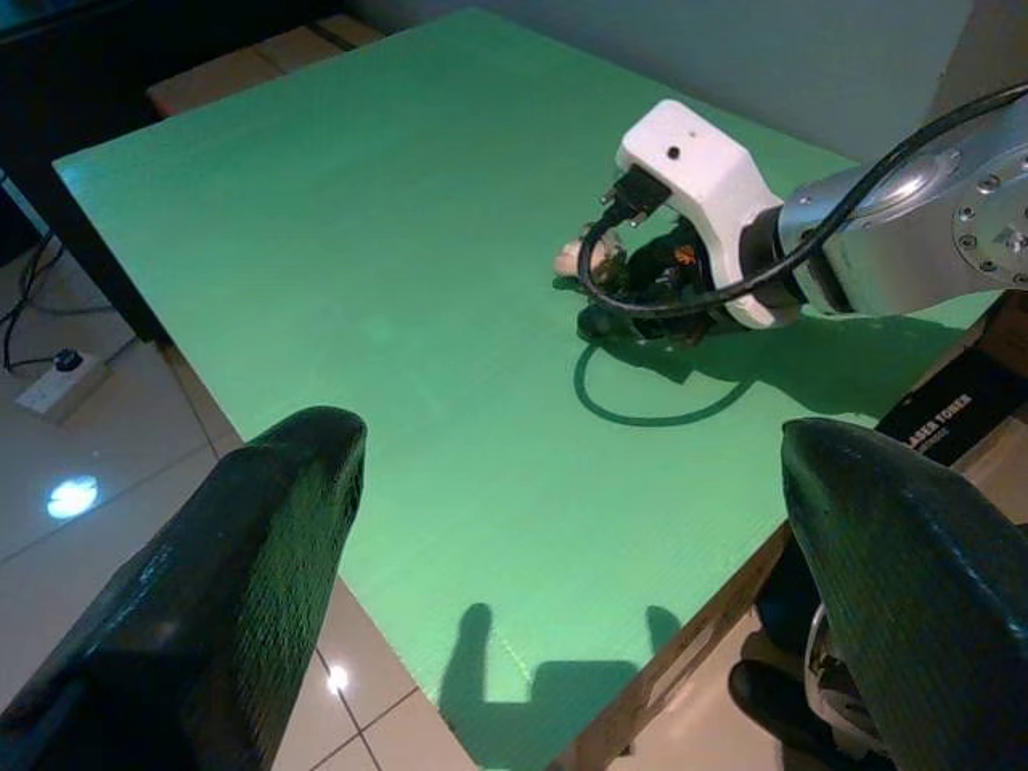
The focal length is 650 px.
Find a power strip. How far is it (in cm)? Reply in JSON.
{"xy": [76, 373], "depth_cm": 103.8}
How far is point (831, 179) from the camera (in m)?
0.271
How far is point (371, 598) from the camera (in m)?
0.294
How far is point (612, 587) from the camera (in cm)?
29.4
